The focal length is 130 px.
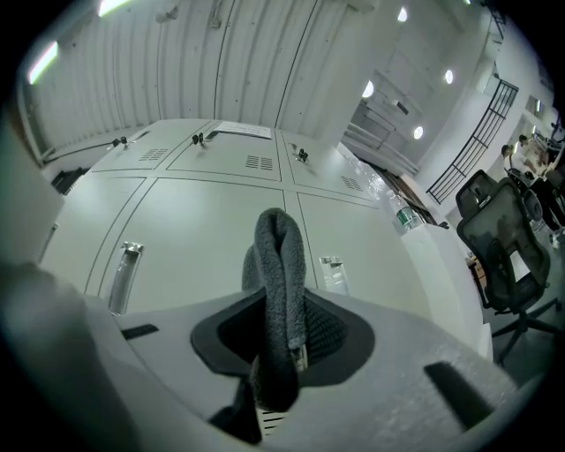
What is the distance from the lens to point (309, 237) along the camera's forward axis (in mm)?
220

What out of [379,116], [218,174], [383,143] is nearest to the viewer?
[218,174]

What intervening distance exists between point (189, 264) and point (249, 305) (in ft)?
0.385

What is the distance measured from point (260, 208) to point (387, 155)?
5531 millimetres

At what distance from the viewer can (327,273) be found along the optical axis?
7.34 inches

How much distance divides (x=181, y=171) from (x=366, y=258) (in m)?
0.414

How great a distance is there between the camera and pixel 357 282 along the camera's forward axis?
18.9 cm

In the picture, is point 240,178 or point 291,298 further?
point 240,178

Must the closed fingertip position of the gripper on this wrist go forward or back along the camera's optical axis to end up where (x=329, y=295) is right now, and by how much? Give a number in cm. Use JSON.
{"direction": "back", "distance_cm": 2.1}

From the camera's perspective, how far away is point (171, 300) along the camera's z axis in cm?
11.0

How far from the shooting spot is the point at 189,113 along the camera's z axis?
43.90 inches

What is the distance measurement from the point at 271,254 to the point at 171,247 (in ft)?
0.473

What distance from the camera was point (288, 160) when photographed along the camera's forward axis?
37.5 centimetres

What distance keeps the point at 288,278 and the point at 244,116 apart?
5.910ft

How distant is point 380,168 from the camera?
13.064 ft

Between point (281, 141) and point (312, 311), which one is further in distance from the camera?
point (281, 141)

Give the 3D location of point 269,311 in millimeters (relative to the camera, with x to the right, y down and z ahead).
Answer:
(-10, 64, 85)

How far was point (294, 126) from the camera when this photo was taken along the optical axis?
144.2 centimetres

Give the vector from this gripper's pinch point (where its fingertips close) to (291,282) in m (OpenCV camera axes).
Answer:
(0.013, -0.008, -0.013)

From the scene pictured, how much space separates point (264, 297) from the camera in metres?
0.088

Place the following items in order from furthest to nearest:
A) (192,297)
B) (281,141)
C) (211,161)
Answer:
(281,141), (211,161), (192,297)

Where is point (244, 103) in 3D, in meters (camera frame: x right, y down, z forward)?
(-0.432, -1.324, 1.170)

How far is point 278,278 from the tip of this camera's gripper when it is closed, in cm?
1.6

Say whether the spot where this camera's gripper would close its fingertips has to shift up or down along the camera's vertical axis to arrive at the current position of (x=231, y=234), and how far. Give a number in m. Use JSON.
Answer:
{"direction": "up", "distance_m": 0.035}

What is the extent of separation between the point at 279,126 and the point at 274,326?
183.8cm

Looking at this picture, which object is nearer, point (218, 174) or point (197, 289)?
point (197, 289)

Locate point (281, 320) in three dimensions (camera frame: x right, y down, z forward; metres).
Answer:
(-0.002, 0.070, 0.082)
